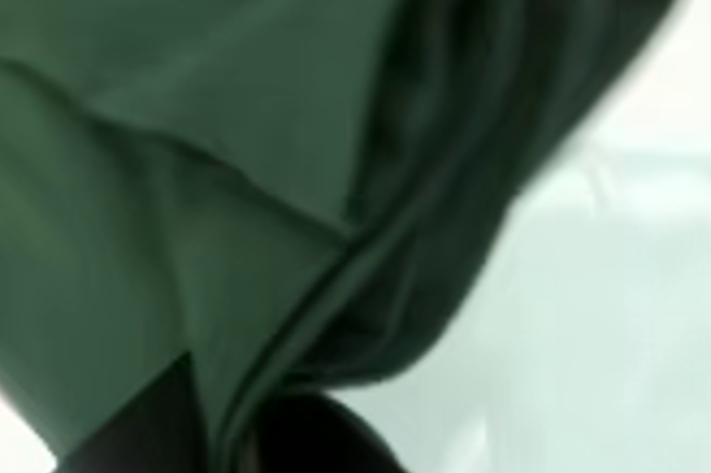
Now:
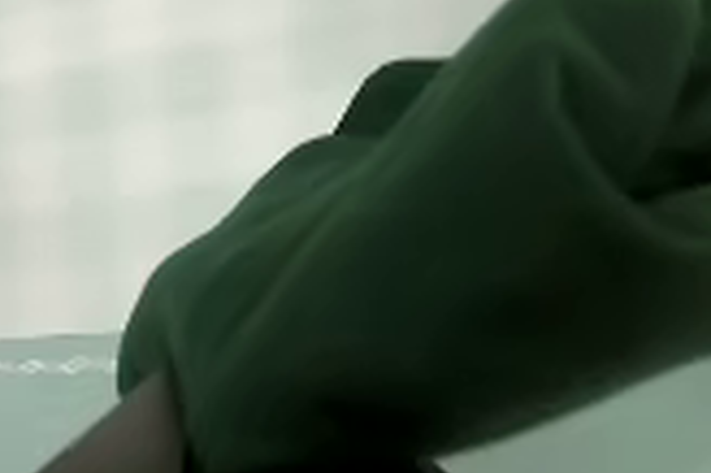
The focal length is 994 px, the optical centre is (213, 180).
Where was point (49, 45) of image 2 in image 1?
out of view
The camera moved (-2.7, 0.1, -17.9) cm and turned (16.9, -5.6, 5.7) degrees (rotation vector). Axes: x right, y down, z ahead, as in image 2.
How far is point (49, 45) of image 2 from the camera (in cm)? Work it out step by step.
Same point in image 1: out of view, so can't triangulate
Depth by eye ≈ 60.6 cm
